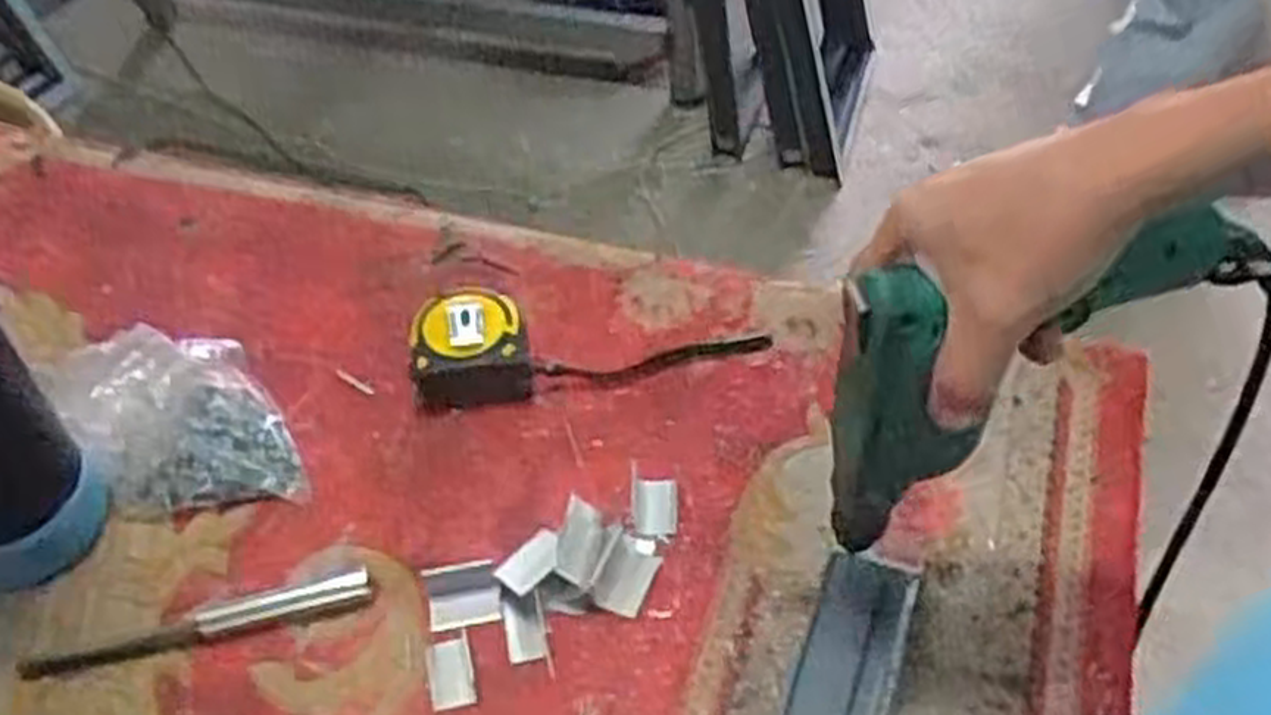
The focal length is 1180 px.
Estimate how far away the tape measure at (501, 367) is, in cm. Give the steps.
Opposite edges: (410, 378), (769, 335)
Real span ~ 24.1 cm
Span in pixels = sqrt((769 - 410)**2 + (378 - 335)**2) = 362 px
Distance = focal length * real span / span in pixels = 1180 * 24.1 / 362 = 78.6 cm
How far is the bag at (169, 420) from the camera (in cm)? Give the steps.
Opposite edges: (134, 324), (210, 508)
Real span ~ 12.1 cm
Span in pixels = sqrt((210 - 134)**2 + (508 - 324)**2) = 199 px
Distance = focal length * real span / span in pixels = 1180 * 12.1 / 199 = 71.7 cm
